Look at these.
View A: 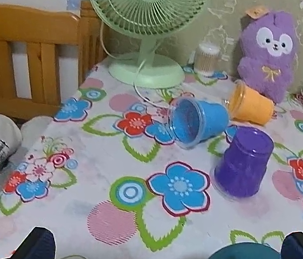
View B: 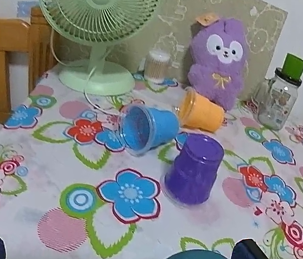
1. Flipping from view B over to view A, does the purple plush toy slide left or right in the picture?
Right.
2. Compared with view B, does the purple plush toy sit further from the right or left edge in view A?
Left.
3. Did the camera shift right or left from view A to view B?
Right.
